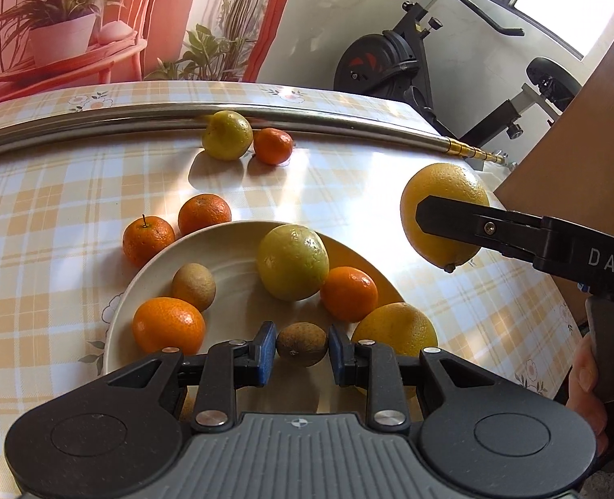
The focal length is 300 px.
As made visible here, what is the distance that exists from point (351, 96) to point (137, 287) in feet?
1.612

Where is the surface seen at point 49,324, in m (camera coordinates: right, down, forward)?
(-0.158, 0.045, 0.131)

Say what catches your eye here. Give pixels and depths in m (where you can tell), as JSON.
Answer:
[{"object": "mandarin", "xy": [273, 145], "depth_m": 0.269}, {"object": "green citrus", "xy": [227, 135], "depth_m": 0.241}, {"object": "checked tablecloth", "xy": [63, 194], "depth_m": 0.184}, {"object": "long metal rod", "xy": [306, 119], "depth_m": 0.324}, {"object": "white plate", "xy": [233, 246], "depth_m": 0.195}, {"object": "brown board", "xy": [589, 145]}]

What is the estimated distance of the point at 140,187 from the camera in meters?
0.217

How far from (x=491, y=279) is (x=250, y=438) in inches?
13.72

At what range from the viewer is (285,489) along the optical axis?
0.040 meters

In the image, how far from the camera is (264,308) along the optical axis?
0.627ft

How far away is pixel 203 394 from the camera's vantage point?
68 mm

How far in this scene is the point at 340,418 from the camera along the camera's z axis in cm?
6.0

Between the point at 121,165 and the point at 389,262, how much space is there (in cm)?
25.6

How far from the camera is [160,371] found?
0.250 ft

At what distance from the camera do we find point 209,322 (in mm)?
172

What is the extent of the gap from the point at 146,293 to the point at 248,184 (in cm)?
14.3

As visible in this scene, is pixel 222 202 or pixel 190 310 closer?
pixel 190 310

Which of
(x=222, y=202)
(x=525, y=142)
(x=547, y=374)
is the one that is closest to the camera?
(x=222, y=202)

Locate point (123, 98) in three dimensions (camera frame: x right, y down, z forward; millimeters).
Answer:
(-221, -185, 283)

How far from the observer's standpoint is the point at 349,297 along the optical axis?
7.47 inches

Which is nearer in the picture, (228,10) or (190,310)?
(190,310)
